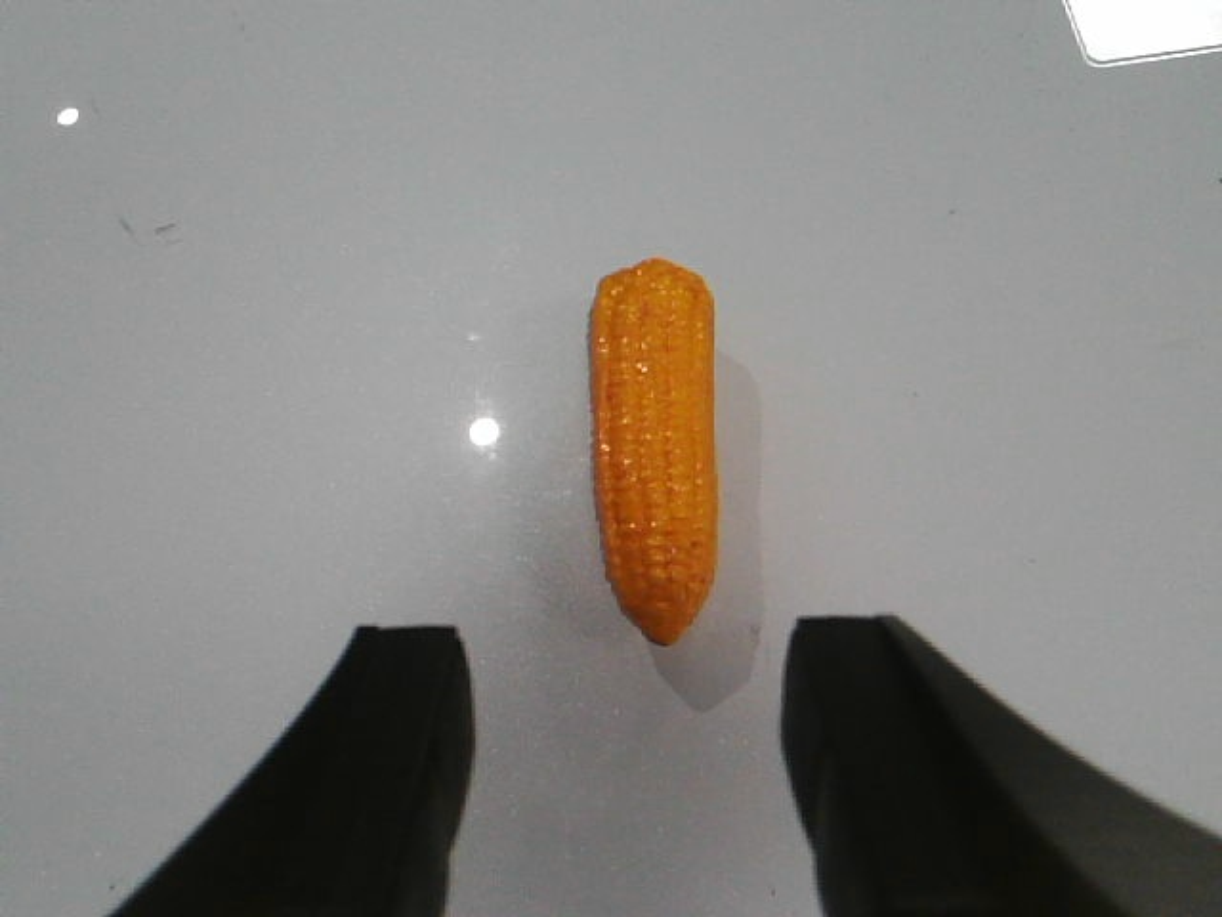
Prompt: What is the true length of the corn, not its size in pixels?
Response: 13.4 cm

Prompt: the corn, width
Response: 3.9 cm

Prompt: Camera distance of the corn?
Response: 32.2 cm

